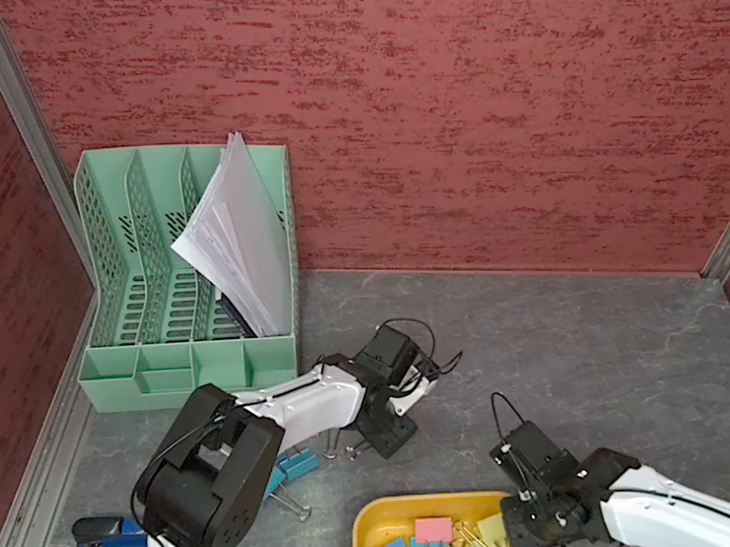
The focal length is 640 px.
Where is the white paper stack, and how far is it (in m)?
(238, 227), 0.950 m
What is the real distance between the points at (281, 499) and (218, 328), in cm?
35.5
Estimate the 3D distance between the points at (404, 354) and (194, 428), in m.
0.339
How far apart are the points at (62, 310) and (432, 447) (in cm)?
69.1
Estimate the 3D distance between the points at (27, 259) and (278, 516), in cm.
57.0
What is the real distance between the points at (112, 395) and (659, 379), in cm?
89.4
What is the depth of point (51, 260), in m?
1.098
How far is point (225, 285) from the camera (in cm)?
95.2
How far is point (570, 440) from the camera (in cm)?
101.7
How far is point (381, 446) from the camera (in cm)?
90.4
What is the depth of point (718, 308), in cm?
119.0
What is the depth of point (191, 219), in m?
0.906
